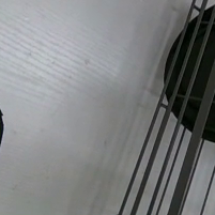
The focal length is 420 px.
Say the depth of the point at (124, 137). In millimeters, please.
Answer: 417 millimeters
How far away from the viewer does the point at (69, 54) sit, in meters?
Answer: 0.38 meters
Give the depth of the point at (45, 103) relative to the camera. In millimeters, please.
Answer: 371 millimeters
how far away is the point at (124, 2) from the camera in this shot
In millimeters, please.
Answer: 404 millimeters
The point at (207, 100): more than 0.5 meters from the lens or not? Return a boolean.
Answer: false
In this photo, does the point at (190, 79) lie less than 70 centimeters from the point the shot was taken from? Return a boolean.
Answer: true
